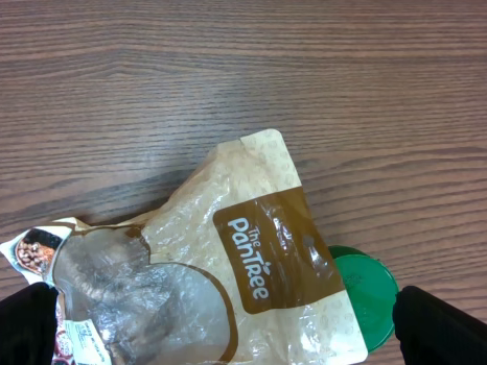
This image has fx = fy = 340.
Looking down the gripper's axis, the fingertips are behind the green-lidded jar at (369, 282) by 4 inches.
The left/right displacement of the green-lidded jar at (369, 282) relative to the tool tip is 3 inches to the right.
